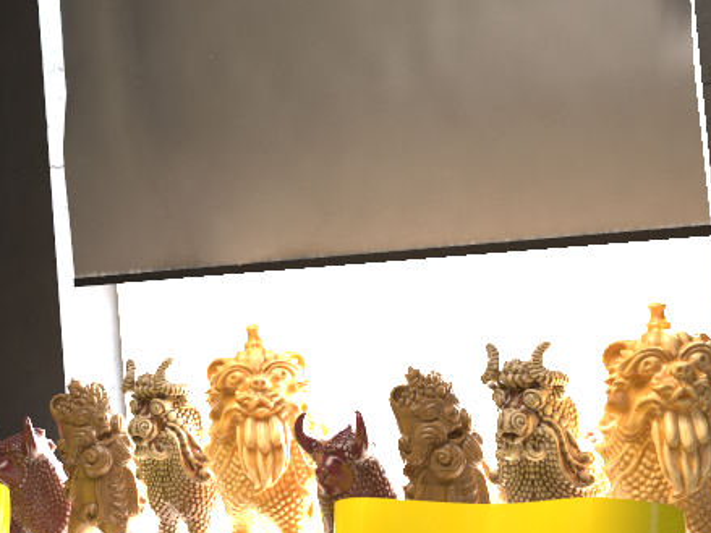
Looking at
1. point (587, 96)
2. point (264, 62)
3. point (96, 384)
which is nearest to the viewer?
point (587, 96)

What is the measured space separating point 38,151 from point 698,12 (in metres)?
2.40

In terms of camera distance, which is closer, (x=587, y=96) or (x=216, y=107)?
(x=587, y=96)

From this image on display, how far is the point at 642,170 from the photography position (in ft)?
12.0

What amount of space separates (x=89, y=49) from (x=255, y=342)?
153 centimetres

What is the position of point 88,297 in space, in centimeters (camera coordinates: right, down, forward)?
(-90, 10, 491)

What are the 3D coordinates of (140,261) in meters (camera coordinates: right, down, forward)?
(-0.68, -0.02, 4.61)

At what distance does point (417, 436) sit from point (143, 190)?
5.41 ft

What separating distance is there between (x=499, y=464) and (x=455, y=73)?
118 centimetres

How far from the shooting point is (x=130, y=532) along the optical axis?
14.0ft

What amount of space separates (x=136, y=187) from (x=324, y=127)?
74 cm

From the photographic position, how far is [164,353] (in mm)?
5880

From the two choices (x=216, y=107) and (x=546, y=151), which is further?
(x=216, y=107)

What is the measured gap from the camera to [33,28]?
4.80 metres

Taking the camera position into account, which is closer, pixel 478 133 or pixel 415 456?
pixel 415 456

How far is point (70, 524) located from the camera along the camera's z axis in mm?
3954

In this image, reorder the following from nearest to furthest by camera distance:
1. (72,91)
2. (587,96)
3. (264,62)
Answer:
(587,96), (264,62), (72,91)

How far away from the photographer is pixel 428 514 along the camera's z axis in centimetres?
260

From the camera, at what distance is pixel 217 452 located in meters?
3.58

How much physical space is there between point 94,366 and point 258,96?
1202 mm

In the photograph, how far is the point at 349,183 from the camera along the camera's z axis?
4.15 m

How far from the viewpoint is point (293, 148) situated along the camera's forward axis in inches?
167

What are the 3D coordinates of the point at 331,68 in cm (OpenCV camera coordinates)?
(-7, -58, 417)
